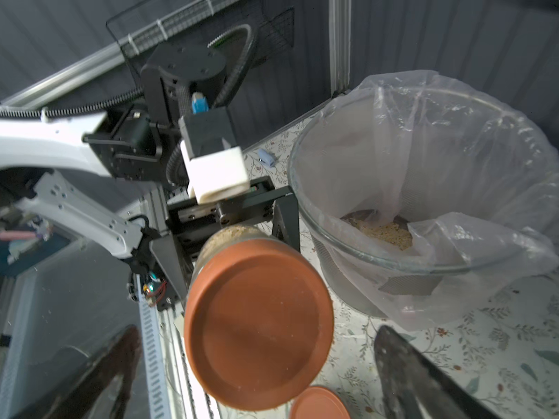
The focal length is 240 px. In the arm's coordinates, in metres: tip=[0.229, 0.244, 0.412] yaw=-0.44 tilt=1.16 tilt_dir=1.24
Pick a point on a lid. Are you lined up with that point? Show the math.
Lid: at (259, 306)
Going straight down, the gripper lands at: (278, 354)
Offset right in the picture ≈ -0.005 m
Offset up in the picture ≈ 0.018 m
Picture right, in the arm's axes = (cos(yaw), sin(yaw)) = (cos(-0.44), sin(-0.44)) = (0.905, -0.426)
Picture up, in the arm's axes = (-sin(yaw), cos(yaw)) = (0.426, 0.905)
Move = offset right * picture right + offset up * picture up = -0.005 * (0.905, -0.426) + 0.018 * (0.426, 0.905) = (0.003, 0.018) m
New position = tip + move = (0.229, 0.244) + (0.003, 0.018) = (0.232, 0.262) m
Distance to move = sqrt(0.003^2 + 0.018^2) = 0.018 m
Lined up (within 0.02 m)? 0.018 < 0.02, so yes
